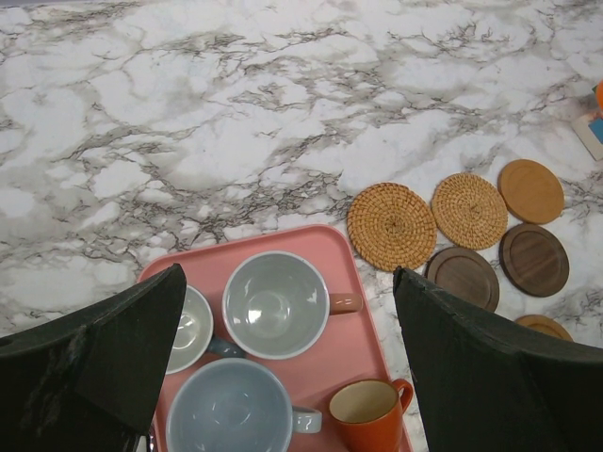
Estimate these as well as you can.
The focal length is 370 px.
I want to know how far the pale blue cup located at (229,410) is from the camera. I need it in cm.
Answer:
Approximately 30.2 cm.
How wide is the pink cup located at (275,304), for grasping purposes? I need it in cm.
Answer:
Approximately 8.1 cm.
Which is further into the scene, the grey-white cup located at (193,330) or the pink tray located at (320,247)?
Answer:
The pink tray.
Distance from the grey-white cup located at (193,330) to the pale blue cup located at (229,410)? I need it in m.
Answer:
Approximately 0.073 m.
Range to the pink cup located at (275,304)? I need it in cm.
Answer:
Approximately 33.4 cm.
